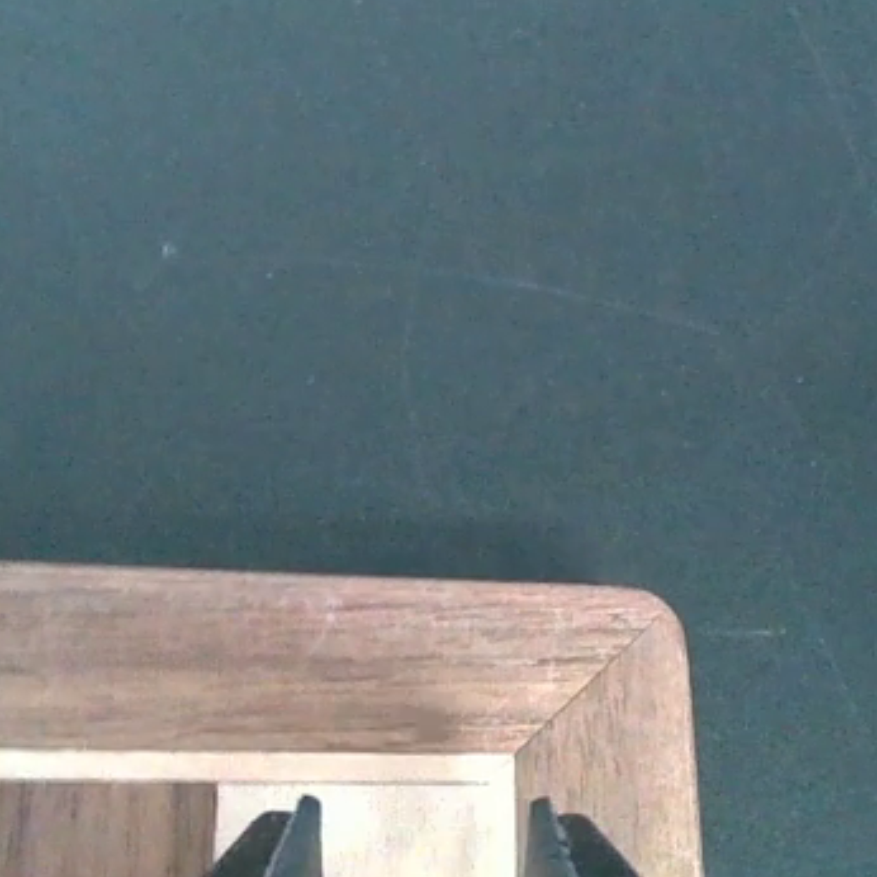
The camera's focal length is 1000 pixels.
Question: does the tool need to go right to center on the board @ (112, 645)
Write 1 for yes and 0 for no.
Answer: 0

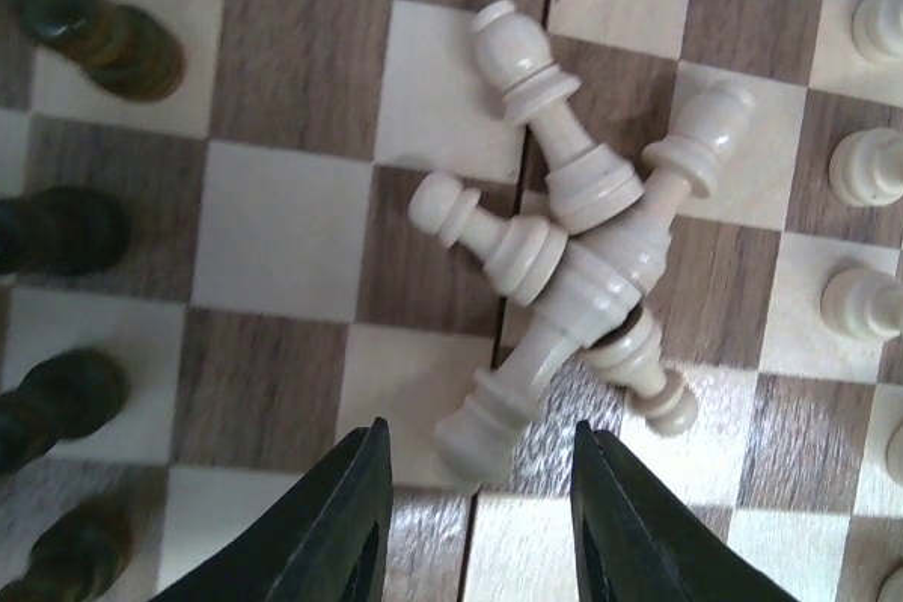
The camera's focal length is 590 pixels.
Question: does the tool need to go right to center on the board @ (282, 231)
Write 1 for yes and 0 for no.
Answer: 0

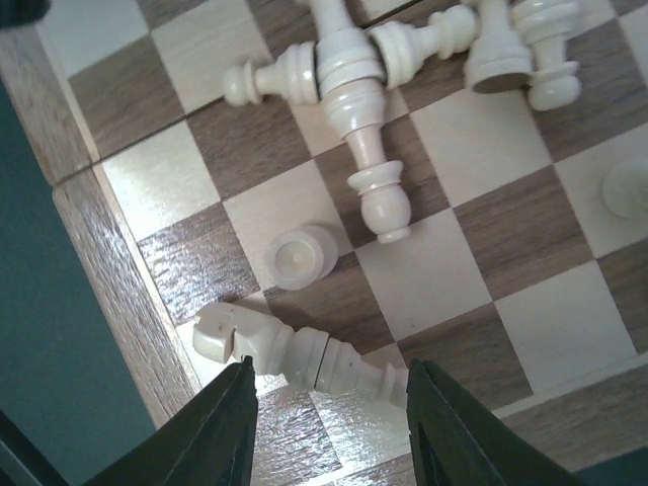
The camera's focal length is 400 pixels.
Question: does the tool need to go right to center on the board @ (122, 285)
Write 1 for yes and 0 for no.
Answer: 0

